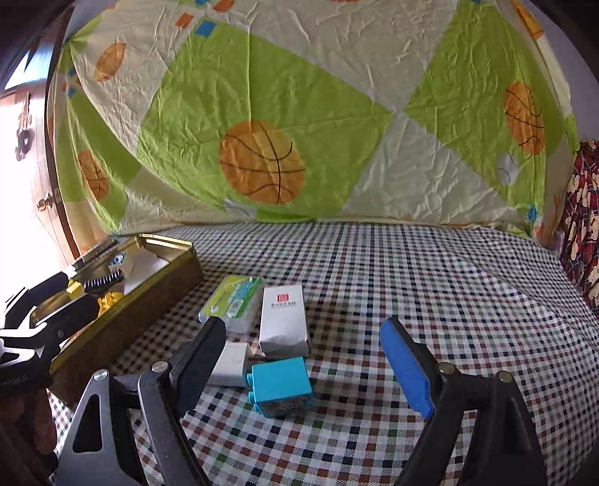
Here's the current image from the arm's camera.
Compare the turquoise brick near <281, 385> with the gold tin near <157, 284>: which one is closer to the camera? turquoise brick
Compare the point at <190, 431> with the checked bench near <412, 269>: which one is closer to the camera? point at <190, 431>
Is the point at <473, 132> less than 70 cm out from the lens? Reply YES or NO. YES
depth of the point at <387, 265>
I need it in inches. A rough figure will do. 12
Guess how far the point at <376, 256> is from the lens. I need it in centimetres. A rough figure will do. 32
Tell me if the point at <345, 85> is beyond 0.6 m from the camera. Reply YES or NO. NO
